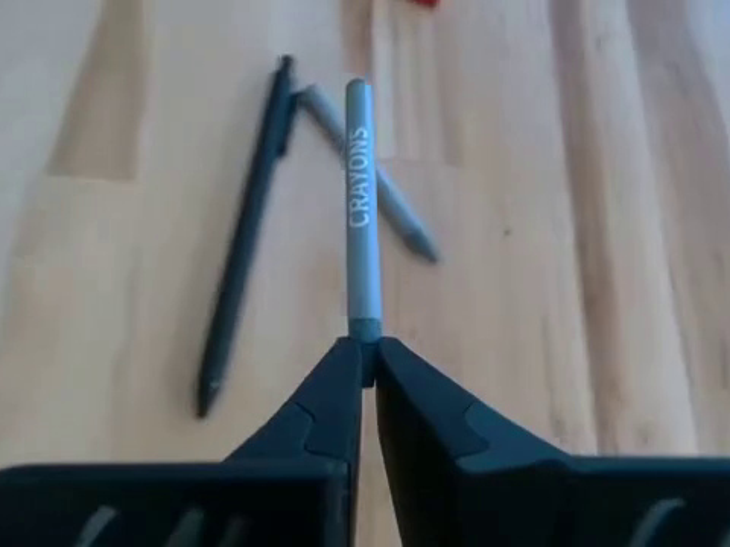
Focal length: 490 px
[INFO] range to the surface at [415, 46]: 8.8 in.
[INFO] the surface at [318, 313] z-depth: 7.2 in.
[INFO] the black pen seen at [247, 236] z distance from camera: 7.0 in.
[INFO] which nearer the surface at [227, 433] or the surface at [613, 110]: The surface at [227, 433].
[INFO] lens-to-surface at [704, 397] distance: 8.3 in.
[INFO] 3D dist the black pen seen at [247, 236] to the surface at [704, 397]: 7.7 in.
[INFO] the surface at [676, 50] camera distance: 10.1 in.
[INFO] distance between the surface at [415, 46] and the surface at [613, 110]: 3.8 in.
